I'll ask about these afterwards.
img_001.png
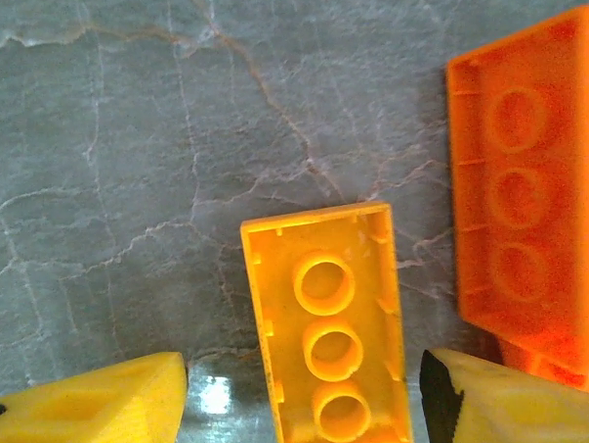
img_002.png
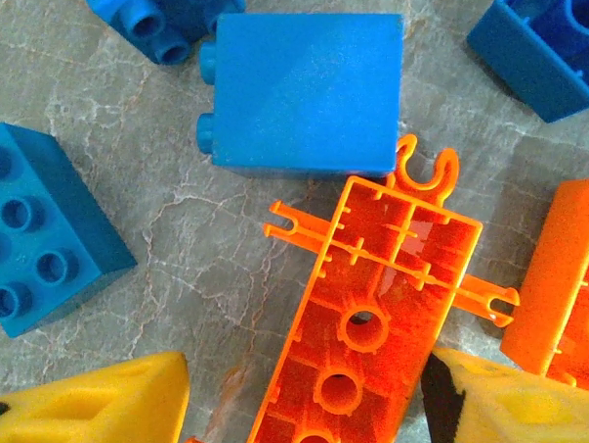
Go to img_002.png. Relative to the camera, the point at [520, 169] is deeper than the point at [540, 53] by 2 cm.
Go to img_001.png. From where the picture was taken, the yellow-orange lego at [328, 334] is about 9 cm away.
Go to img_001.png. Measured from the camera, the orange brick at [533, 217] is 8 cm away.
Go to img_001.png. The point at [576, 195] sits 7 cm from the camera.
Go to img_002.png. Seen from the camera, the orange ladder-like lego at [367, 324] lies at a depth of 9 cm.
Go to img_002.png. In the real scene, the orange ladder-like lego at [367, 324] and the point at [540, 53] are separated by 7 cm, point to point.
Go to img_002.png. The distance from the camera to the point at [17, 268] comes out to 10 cm.
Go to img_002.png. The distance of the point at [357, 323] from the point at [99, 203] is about 8 cm.
